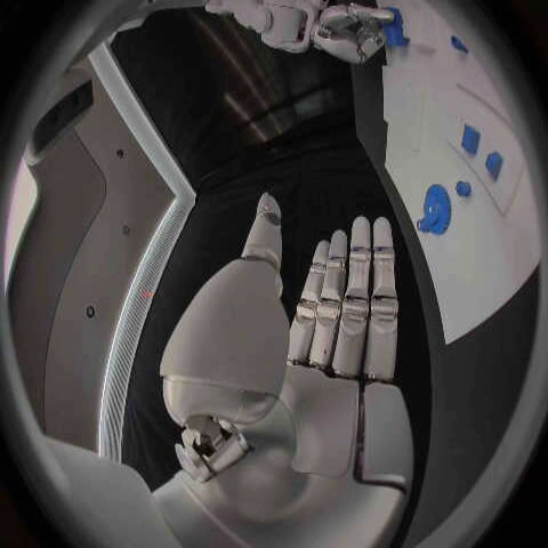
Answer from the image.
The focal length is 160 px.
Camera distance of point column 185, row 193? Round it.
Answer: Point column 185, row 193 sits about 5 ft away.
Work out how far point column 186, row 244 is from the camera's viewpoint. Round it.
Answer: Roughly 4 ft.
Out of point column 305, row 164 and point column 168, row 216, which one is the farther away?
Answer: Point column 168, row 216 is further away.
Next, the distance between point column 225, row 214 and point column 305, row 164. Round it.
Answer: Around 2 ft.
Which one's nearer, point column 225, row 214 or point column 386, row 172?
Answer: Pretty sure it's point column 386, row 172.
